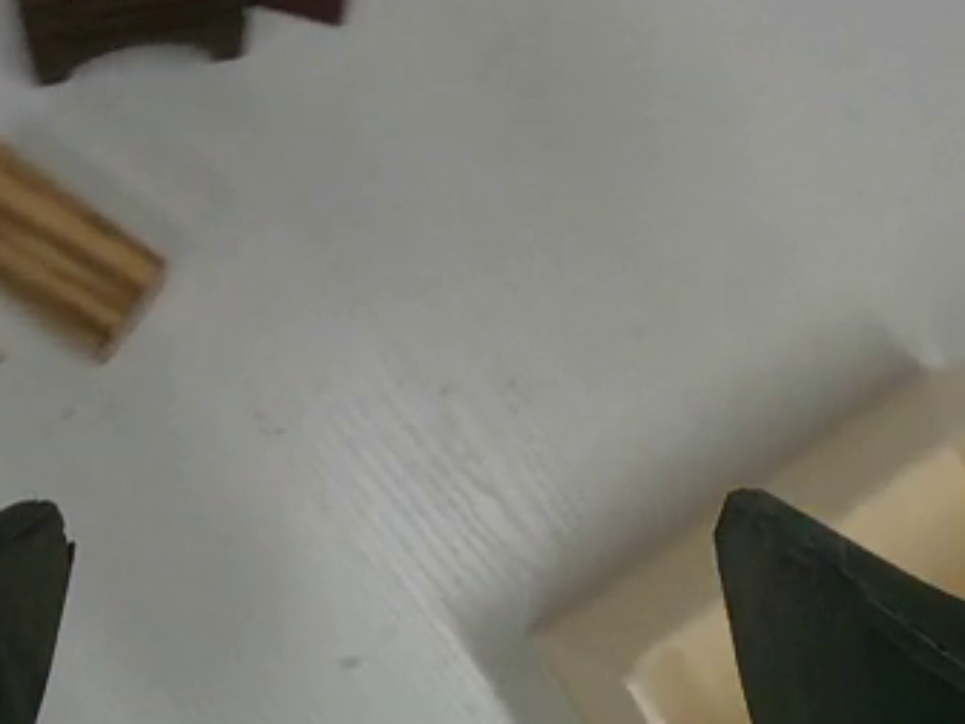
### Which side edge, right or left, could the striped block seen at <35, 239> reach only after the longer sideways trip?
Right

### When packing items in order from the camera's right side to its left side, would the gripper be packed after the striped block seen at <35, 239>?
No

